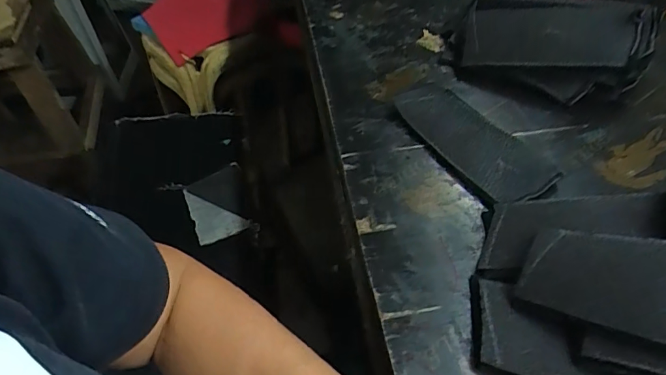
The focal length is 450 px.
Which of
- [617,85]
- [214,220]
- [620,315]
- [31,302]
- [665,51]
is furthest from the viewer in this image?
[214,220]

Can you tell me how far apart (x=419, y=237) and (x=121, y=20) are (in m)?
2.374

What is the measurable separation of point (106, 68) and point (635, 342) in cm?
216.5

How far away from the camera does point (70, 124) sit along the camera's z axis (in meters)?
1.359

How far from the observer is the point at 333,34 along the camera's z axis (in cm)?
62.0

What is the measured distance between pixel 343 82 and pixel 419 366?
0.335 metres

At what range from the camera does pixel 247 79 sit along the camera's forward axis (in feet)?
3.641

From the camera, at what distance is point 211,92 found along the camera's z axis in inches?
46.04

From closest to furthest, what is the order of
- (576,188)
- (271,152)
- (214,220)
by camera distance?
(576,188)
(214,220)
(271,152)

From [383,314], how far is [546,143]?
25.5 centimetres

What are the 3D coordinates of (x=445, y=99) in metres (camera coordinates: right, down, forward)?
(0.125, -0.098, 0.508)

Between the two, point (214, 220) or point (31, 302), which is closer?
point (31, 302)

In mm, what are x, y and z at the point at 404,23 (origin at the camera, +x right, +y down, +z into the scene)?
(94, -215, 599)

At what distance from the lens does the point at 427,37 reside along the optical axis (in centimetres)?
58.4

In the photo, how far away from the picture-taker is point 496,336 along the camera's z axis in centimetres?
33.8

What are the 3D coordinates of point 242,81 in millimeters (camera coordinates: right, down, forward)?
(-222, -258, 1107)

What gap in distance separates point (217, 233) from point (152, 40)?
68.6 cm

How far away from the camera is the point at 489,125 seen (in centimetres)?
48.3

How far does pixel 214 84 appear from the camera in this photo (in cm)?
113.7

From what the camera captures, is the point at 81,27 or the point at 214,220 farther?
the point at 81,27

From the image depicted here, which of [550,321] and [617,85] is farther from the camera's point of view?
[617,85]

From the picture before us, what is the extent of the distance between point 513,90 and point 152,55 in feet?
3.210

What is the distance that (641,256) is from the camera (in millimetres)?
318
